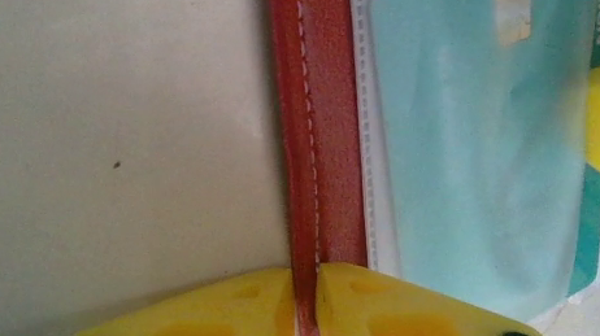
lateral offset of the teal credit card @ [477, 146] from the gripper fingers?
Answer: Right: 34 millimetres.
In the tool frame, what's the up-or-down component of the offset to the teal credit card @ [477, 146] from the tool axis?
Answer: Up: 19 millimetres.
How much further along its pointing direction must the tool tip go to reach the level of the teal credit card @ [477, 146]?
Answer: 17 millimetres.
